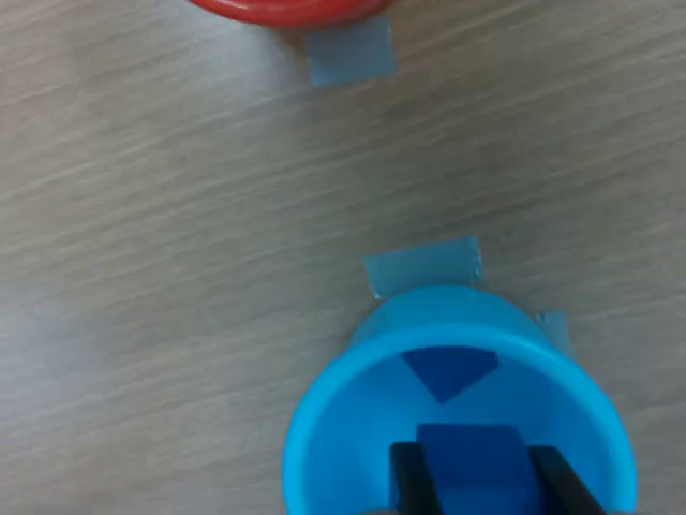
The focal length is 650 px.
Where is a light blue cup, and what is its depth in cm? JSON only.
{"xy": [368, 402], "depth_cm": 25.9}
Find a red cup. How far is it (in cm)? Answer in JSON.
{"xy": [286, 16], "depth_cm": 16.6}
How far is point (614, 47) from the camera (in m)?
0.224
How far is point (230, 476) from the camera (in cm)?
28.4
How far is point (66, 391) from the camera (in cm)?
28.5
